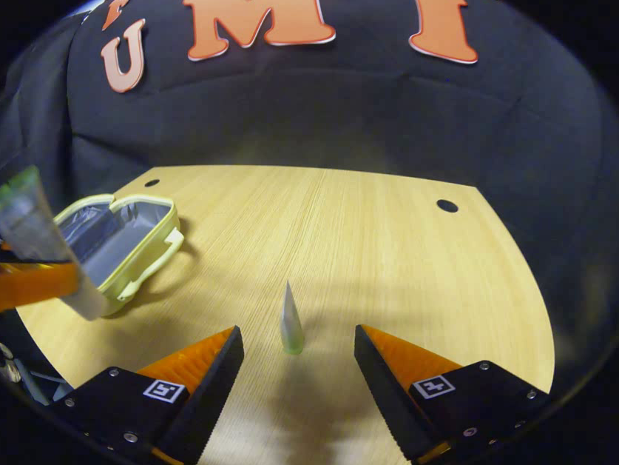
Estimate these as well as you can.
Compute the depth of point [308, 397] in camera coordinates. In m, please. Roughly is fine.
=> 0.20 m
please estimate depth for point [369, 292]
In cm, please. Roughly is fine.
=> 31 cm
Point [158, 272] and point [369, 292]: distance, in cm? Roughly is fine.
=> 34 cm
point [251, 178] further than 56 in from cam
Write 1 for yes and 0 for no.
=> 0
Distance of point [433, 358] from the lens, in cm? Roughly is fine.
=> 9 cm
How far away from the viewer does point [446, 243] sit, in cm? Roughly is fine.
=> 39 cm
